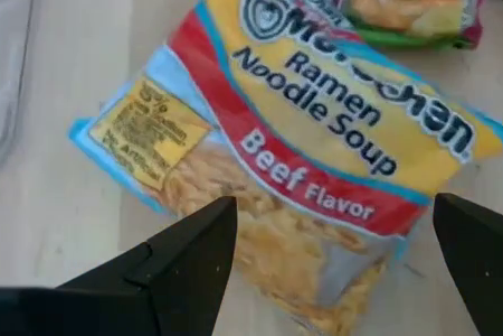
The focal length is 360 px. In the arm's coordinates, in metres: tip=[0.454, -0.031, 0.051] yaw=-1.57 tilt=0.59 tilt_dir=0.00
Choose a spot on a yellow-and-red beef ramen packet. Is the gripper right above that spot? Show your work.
Yellow-and-red beef ramen packet: at (296, 150)
Where the gripper would land: (329, 208)
Gap right in the picture ~ -0.011 m
Gap up in the picture ~ 0.020 m
Picture right, in the arm's axes = (cos(yaw), sin(yaw)) = (cos(-1.57), sin(-1.57)) = (0.001, -1.000)
Picture up, in the arm's axes = (-sin(yaw), cos(yaw)) = (1.000, 0.001)
Move = gap right * picture right + gap up * picture up = -0.011 * (0.001, -1.000) + 0.020 * (1.000, 0.001) = (0.020, 0.011) m
New position = tip + move = (0.454, -0.031) + (0.020, 0.011) = (0.474, -0.020) m
Distance to move = sqrt(0.020**2 + 0.011**2) = 0.023 m
Lined up (within 0.02 m)? 0.023 >= 0.02, so no
